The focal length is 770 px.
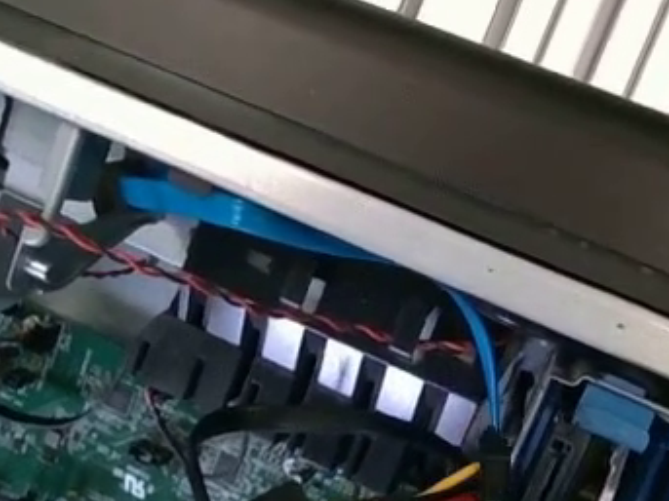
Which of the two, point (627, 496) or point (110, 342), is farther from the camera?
point (110, 342)

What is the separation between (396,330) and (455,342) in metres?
0.017

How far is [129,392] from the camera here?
354mm

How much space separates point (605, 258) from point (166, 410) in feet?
0.812

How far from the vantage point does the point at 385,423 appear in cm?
23.4

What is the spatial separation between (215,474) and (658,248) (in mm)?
248

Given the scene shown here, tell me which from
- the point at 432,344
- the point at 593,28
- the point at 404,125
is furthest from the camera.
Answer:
the point at 593,28

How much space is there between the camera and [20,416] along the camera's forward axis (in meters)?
0.355

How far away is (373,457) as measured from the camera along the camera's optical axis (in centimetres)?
24.1

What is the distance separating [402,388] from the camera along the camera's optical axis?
0.233 m

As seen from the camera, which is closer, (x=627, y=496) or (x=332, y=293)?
(x=627, y=496)

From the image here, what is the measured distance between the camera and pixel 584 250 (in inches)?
5.86

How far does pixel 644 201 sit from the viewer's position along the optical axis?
0.476 ft

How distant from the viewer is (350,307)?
23.3cm

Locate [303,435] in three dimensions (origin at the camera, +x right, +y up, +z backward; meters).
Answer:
(-0.010, -0.061, -0.249)

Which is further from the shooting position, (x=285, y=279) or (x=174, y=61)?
(x=285, y=279)

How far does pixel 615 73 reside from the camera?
316mm

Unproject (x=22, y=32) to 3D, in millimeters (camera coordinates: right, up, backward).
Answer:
(-70, 49, -190)

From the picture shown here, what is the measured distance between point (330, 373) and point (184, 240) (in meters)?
0.064

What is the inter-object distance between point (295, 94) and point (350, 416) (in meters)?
0.112

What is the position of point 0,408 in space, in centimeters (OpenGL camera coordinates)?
(-14.7, -7.1, -35.5)

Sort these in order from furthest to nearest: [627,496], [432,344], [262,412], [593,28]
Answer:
[593,28], [262,412], [432,344], [627,496]

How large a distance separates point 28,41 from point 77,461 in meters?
0.231
